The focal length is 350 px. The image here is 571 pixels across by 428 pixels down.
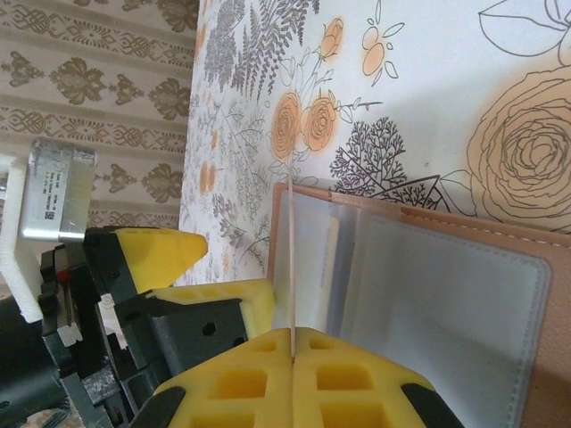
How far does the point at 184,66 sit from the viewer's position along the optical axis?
57.8cm

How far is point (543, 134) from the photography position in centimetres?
7.9

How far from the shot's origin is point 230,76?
32.2 centimetres

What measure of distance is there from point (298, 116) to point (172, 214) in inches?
18.75

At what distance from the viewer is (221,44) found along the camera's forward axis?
36.2 cm

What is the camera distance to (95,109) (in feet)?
1.763

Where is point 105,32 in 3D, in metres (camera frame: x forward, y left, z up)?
(0.523, 0.277, 0.275)

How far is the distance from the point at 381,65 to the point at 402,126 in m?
0.029

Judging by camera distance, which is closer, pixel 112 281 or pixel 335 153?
pixel 335 153

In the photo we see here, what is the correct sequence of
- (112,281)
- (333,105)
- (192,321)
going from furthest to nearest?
1. (112,281)
2. (333,105)
3. (192,321)

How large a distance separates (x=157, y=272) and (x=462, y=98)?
0.720 ft

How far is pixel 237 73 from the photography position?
30.2 centimetres

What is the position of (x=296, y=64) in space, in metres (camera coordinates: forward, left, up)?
(0.197, -0.005, 0.085)

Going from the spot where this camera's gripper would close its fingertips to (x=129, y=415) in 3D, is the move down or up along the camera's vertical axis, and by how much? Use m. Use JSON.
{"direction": "down", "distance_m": 0.051}

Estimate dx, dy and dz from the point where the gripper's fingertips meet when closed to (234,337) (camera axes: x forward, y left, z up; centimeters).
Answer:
(5.4, 2.4, -1.7)

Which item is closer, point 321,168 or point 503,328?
point 503,328

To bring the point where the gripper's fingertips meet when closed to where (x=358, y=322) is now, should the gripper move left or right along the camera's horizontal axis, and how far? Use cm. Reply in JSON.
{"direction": "right", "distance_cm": 2.5}

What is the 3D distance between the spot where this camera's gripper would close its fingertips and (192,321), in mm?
59

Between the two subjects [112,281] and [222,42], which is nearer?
[112,281]

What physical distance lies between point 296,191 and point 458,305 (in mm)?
103

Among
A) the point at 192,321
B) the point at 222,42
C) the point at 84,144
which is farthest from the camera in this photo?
the point at 84,144

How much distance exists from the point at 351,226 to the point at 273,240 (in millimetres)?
68

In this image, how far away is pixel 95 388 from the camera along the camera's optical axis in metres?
0.140

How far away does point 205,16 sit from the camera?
45.2cm

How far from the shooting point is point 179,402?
0.059 metres

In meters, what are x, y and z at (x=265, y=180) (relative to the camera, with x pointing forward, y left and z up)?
(0.229, 0.015, 0.022)

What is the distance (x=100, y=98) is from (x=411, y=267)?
57.7 centimetres
